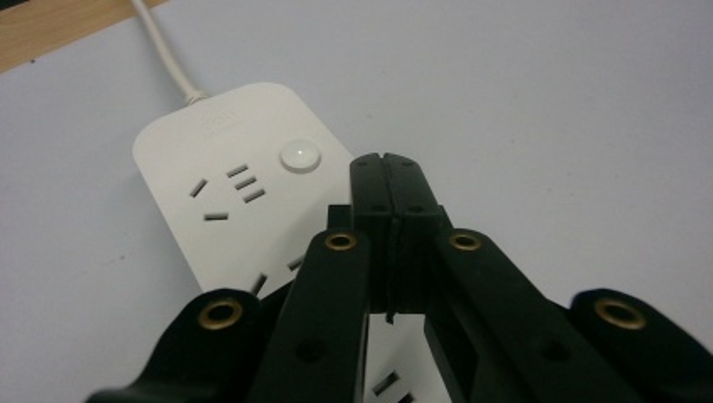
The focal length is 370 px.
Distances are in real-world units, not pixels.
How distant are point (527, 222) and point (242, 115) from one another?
0.437 feet

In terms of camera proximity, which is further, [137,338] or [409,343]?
[137,338]

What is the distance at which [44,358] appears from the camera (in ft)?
0.401

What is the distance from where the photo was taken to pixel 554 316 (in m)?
0.057

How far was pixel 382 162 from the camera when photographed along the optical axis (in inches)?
4.39

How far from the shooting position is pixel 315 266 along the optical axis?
0.069 metres

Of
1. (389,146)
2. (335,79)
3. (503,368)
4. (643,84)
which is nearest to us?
(503,368)

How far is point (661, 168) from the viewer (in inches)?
7.57

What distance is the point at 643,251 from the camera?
0.164 meters

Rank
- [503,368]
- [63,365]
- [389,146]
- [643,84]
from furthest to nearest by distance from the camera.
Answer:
[643,84], [389,146], [63,365], [503,368]

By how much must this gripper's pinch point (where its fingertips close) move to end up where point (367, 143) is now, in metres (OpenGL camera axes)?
(0.001, 0.025, -0.078)

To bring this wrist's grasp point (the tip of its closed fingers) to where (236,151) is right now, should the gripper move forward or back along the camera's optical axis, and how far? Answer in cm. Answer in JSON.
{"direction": "forward", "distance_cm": 2.8}

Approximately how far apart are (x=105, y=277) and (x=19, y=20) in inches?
8.85

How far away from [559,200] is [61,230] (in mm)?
220

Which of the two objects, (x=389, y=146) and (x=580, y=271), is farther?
(x=389, y=146)

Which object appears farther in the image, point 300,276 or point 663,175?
point 663,175

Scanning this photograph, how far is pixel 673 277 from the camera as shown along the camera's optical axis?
0.157 meters

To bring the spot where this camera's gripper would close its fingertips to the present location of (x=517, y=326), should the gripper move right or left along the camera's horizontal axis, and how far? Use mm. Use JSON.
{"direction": "right", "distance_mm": 20}

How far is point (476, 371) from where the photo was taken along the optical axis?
0.060 metres

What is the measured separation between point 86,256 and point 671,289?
0.791ft

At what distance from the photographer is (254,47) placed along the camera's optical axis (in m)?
0.220

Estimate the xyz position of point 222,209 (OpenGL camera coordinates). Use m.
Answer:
(-0.045, -0.002, -0.122)

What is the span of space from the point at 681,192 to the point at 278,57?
229mm

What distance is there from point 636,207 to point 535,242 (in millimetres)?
61

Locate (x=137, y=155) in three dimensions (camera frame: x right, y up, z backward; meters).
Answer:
(-0.079, 0.017, -0.131)

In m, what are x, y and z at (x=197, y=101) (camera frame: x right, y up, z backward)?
(-0.071, 0.045, -0.162)

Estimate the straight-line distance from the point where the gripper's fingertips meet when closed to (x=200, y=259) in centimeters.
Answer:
5.7
